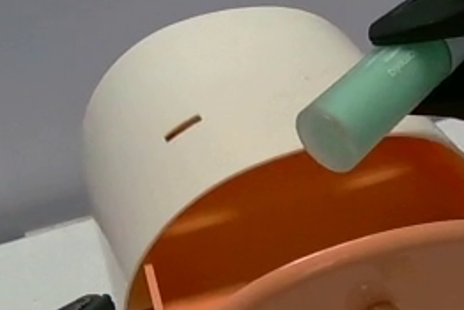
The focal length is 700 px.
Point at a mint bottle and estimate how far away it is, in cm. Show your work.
Location: (376, 101)
Edge pixels: (362, 58), (412, 111)
Size in the image = sqrt((412 - 362)^2 + (111 - 58)^2) = 73 px
Physical size: about 3.0 cm
Depth = focal length * physical size / size in the image = 700 * 3.0 / 73 = 28.8 cm
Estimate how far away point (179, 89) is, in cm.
39.4
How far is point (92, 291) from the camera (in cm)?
60.4
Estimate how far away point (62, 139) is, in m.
0.64
